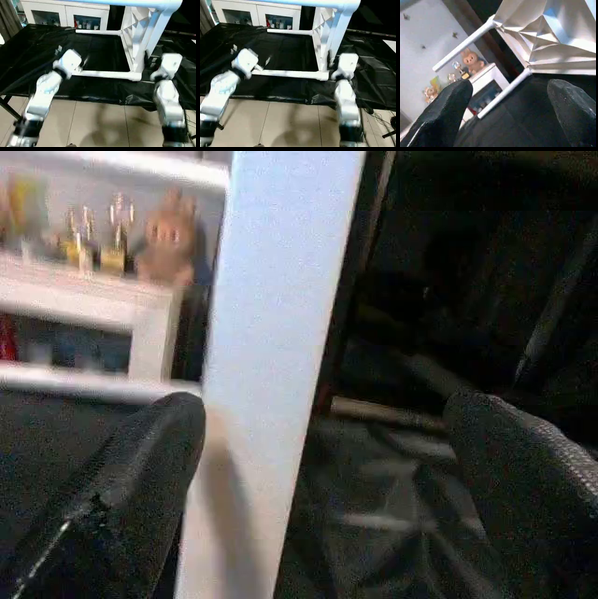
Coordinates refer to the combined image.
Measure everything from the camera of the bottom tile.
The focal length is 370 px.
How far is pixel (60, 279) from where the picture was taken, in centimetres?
Along the camera's viewing axis, pixel (60, 279) is 67.6 centimetres out.
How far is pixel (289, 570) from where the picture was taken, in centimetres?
Along the camera's viewing axis, pixel (289, 570) is 33.3 centimetres out.
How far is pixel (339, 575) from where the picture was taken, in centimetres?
Along the camera's viewing axis, pixel (339, 575) is 33.6 centimetres out.
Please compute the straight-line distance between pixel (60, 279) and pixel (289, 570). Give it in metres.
distance from pixel (60, 279) to pixel (289, 570) is roughly 0.654 metres
